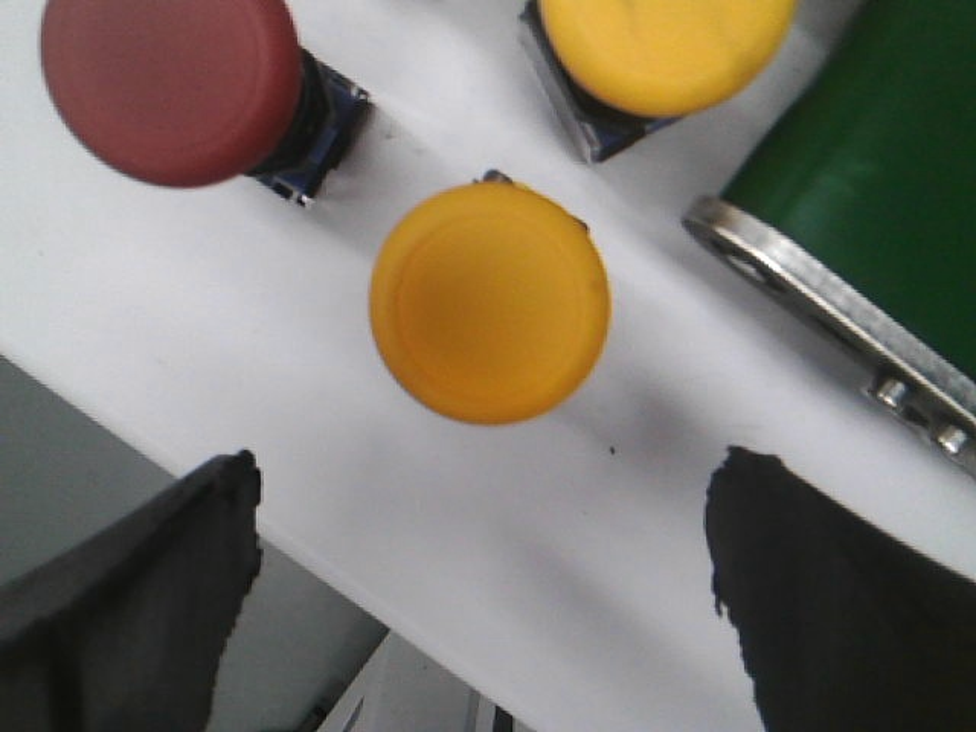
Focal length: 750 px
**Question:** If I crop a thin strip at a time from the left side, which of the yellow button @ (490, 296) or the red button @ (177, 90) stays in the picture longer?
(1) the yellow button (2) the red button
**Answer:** 1

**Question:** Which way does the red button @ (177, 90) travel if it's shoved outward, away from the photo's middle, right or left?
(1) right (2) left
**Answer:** 2

